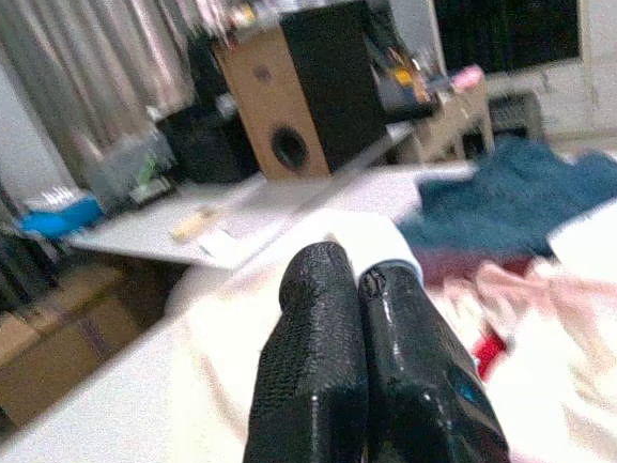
Note to self: check how much farther pixel (497, 346) is from the camera than pixel (371, 450). A rough figure will do. Say it as you would aloud.
two hundred fifty-nine millimetres
How much distance separates the camera from pixel (250, 42)? A rough figure will do. Say it as you would aloud.
nine hundred nineteen millimetres
Estimate the real-world distance between pixel (504, 333) and pixel (201, 329). A rough figure will do. Say it as you would aloud.
four hundred two millimetres
depth from camera for pixel (462, 230)
A rough figure will do. Say it as you would aloud.
five hundred twenty millimetres
Quick one: pixel (380, 427) nearer the lens than pixel (201, 329)?
yes
Check whether the distance from the camera to pixel (504, 333) exceeds 200 millimetres.
yes
how far between pixel (371, 450) and pixel (380, 427)
A rough figure will do. Say it as you would aloud.
five millimetres
